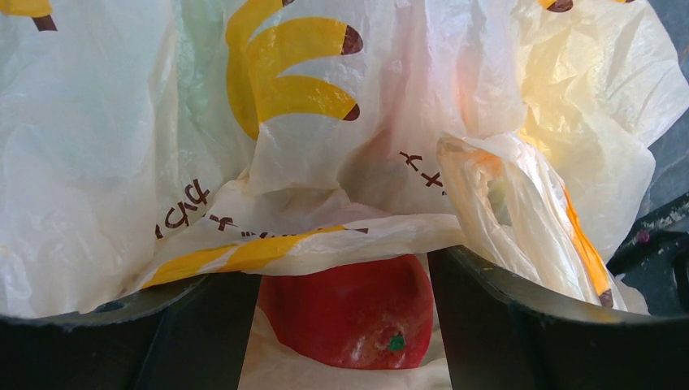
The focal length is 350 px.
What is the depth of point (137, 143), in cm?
12.3
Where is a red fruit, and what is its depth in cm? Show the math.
Location: (350, 312)
Opposite edges: (275, 331), (432, 308)
Span in pixels = sqrt((432 - 275)^2 + (331 - 308)^2) = 159 px
Physical span ≈ 6.0 cm
Distance from the camera = focal length * physical span / span in pixels = 350 * 6.0 / 159 = 13.2 cm
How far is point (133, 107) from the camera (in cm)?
12.2
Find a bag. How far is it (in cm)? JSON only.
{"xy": [216, 122], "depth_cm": 14.1}
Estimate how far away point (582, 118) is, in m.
0.169
